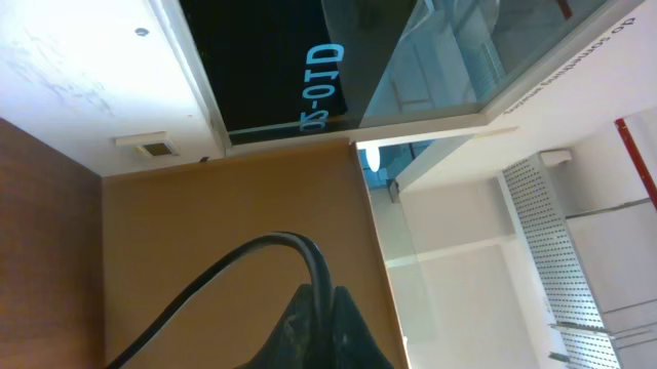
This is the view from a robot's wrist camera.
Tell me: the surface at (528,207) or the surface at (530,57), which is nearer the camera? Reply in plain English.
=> Depth-wise, of the surface at (528,207) and the surface at (530,57), the nearer is the surface at (530,57).
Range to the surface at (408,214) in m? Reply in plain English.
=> Relative to the camera, the surface at (408,214) sits at a depth of 2.139 m.
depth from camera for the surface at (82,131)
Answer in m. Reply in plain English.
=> The surface at (82,131) lies at roughly 0.753 m from the camera.
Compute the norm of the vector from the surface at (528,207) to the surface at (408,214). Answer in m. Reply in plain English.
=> Between the surface at (528,207) and the surface at (408,214), the distance is 0.685 m.
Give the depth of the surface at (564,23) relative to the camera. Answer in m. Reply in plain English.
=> The surface at (564,23) is at a depth of 0.851 m.
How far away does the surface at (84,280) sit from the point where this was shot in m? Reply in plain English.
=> The range from the camera to the surface at (84,280) is 0.836 m.
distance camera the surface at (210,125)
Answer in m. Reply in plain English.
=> The distance between the lens and the surface at (210,125) is 0.864 m.
